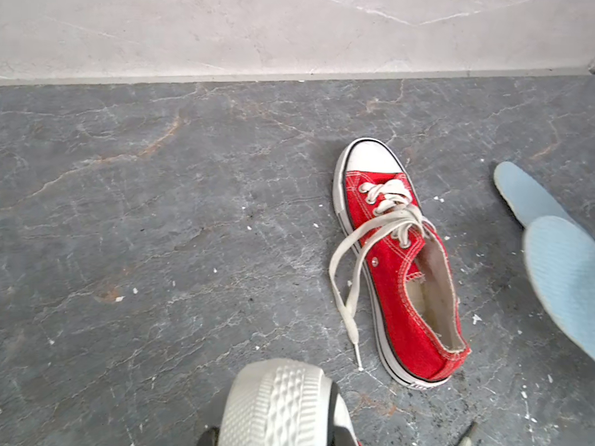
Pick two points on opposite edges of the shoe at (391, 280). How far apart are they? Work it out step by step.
Real size ≈ 24.0 cm
Edge pixels: (356, 140), (418, 388)
Apparent size = √((418 − 356)² + (388 − 140)²) = 256 px
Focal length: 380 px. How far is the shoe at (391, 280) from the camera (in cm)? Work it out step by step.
Depth = focal length × real size / apparent size = 380 × 24.0 / 256 = 35.6 cm
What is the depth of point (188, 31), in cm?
47.6
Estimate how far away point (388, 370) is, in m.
0.34
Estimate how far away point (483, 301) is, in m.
0.40
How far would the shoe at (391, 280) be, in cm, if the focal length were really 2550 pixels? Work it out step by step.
Depth = focal length × real size / apparent size = 2550 × 24.0 / 256 = 239.1 cm
